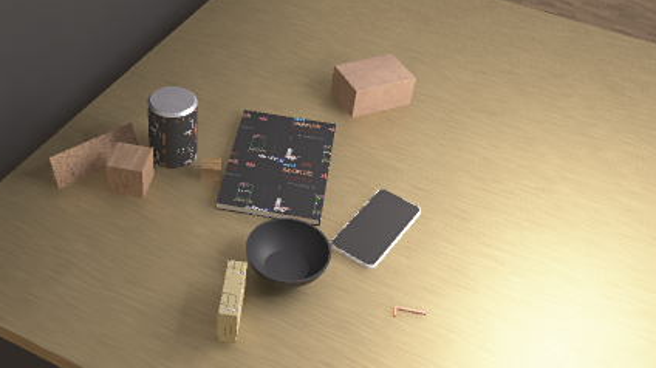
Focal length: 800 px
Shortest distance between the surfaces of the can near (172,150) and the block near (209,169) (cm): 1.8
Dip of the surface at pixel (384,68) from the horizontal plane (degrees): 0
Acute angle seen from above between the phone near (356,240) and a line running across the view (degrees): 57
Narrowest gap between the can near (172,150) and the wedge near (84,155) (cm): 1.6
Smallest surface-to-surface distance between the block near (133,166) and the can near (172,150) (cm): 1.7
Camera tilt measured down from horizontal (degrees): 43
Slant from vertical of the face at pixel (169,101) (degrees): 90
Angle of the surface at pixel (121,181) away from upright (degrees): 0
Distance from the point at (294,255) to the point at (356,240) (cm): 9.4
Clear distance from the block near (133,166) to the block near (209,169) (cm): 7.3
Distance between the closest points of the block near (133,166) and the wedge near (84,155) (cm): 1.4
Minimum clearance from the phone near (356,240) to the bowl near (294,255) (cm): 3.0
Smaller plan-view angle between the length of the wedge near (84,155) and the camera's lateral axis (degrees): 44
